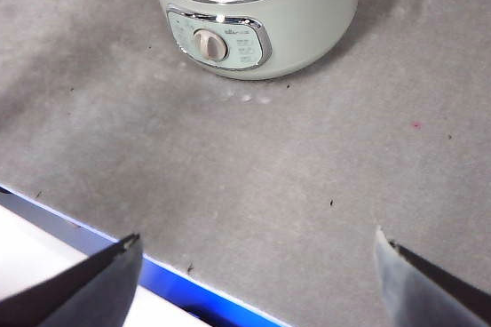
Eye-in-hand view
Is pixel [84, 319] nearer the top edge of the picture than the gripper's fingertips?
No.
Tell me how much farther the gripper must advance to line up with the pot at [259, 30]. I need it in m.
0.319 m.
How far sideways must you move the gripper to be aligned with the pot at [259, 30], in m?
Left 0.005 m.
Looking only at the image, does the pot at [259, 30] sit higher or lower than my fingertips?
Higher.
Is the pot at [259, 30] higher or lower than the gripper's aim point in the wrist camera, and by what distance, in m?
Up 0.054 m.
